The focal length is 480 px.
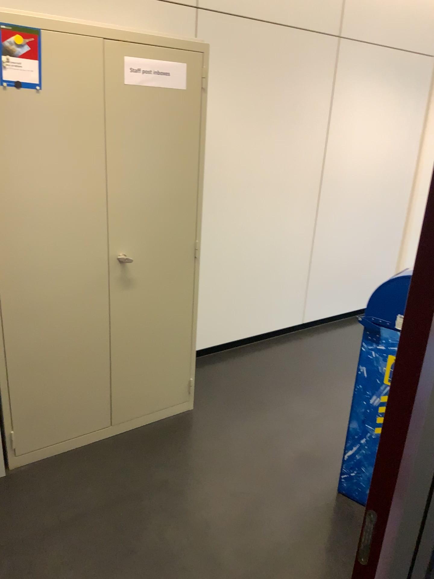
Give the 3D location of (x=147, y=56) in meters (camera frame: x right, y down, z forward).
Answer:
(-0.29, -0.94, 2.00)

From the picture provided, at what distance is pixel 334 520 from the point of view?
6.68 feet

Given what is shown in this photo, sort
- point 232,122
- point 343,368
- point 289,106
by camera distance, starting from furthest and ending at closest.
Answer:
1. point 343,368
2. point 289,106
3. point 232,122

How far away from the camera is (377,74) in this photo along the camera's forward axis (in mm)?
3480

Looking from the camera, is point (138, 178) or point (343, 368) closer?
point (138, 178)

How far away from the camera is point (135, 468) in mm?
2270

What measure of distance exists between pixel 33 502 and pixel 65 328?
0.74 meters

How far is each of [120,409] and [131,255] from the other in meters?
0.82

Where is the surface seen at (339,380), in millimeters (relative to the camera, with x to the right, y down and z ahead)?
(816, 643, 3201)

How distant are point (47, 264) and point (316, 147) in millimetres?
2132

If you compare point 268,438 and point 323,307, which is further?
point 323,307

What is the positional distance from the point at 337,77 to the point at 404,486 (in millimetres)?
2974

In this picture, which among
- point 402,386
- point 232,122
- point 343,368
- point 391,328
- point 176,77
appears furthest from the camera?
point 343,368

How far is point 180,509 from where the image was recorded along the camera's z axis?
205 cm

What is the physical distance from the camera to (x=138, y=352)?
7.97ft

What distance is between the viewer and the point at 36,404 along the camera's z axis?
2.20 meters

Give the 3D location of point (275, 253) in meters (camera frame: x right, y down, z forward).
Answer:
(0.43, -0.21, 3.46)

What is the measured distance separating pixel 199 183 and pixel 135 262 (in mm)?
490

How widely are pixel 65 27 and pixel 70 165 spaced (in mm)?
503

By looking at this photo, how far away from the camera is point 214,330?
3.33 meters

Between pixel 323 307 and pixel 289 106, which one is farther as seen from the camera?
pixel 323 307

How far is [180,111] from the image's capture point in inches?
85.1

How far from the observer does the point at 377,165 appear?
3.80m
